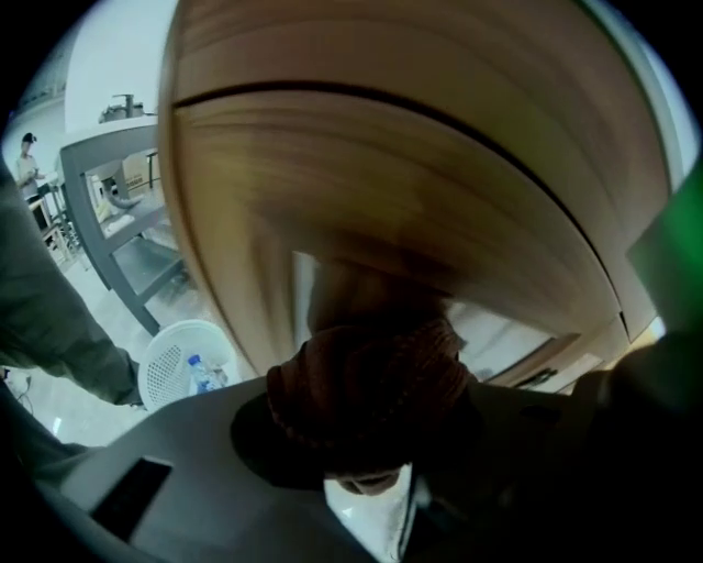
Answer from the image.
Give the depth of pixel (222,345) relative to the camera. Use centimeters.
40.3 centimeters
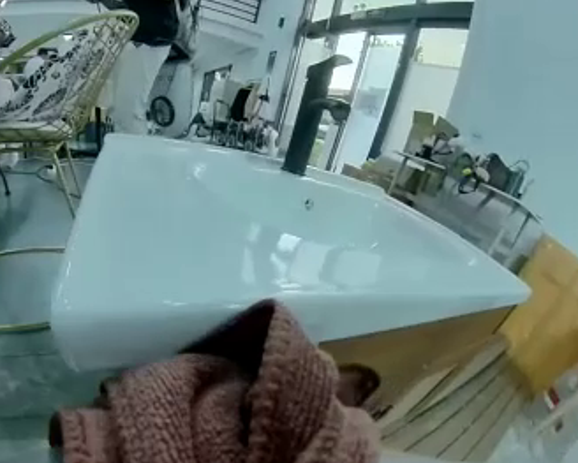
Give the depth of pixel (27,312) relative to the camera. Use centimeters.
44.5 centimeters
